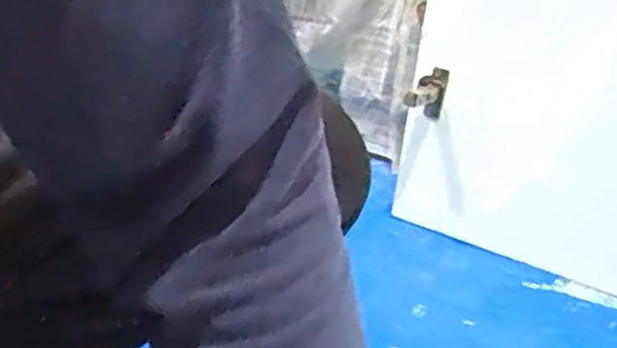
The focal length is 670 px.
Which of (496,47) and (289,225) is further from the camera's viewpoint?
(496,47)

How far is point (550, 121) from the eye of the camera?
1.109 meters

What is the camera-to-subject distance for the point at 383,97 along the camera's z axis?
979mm

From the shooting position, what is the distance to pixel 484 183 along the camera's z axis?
4.266 ft

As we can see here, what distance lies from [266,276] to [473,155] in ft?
3.550

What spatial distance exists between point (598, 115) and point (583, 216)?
253 millimetres

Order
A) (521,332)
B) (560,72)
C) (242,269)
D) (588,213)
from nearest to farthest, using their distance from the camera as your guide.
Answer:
(242,269)
(521,332)
(560,72)
(588,213)

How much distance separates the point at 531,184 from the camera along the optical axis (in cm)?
122.3

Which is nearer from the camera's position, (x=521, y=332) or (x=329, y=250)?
(x=329, y=250)

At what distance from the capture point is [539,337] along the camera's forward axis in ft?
2.267

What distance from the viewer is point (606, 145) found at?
1.094 metres

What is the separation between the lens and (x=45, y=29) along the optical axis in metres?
0.190

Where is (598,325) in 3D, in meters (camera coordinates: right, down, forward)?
(0.291, 0.153, 0.696)

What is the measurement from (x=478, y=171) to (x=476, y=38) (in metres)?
0.320

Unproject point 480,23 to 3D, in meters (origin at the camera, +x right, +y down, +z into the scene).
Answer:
(0.246, -0.216, 1.008)

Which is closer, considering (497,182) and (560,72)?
(560,72)

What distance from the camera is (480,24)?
101.1cm

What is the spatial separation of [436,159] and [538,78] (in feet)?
0.829

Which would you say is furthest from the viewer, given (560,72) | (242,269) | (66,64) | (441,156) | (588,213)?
(588,213)

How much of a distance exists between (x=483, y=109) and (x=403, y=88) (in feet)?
0.940

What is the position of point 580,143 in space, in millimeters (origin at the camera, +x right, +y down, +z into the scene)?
(428, -47, 1105)

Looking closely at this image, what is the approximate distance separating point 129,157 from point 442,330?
56.0cm

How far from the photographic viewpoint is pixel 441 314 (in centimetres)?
73.3
